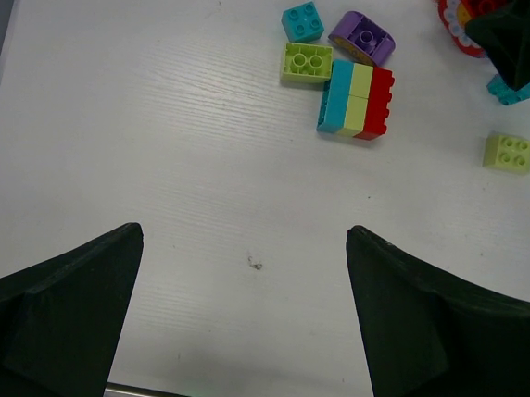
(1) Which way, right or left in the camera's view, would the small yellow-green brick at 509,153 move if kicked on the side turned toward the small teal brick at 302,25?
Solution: right
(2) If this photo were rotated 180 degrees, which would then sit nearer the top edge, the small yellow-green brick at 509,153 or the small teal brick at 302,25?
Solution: the small yellow-green brick
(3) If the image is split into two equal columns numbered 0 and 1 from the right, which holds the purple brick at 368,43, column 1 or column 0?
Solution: column 0
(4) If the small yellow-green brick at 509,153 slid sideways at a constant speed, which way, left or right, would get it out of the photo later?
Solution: left
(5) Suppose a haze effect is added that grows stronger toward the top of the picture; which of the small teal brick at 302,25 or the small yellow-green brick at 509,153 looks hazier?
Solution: the small teal brick
